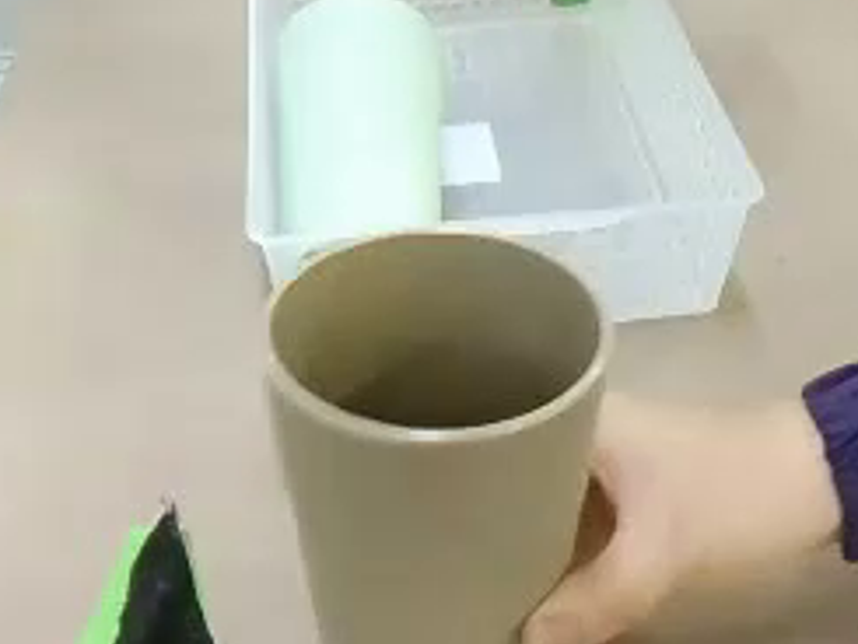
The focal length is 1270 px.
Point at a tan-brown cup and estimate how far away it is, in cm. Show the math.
Pixel: (439, 547)
Edge pixels: (284, 489), (575, 535)
Size in the image = √((575 - 284)² + (535 - 489)²) = 295 px
Real size ≈ 7.5 cm
Depth = focal length × real size / size in the image = 1270 × 7.5 / 295 = 32.3 cm
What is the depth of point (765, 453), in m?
0.373
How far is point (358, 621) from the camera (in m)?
0.317
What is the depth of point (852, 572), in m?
0.438
